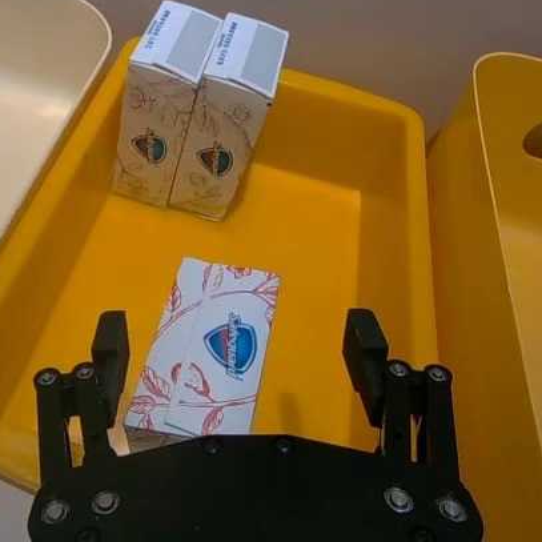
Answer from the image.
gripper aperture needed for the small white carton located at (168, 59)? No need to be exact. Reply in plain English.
That'd be about 3 cm.
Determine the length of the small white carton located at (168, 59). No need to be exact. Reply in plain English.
I make the small white carton located at (168, 59) about 11 cm.
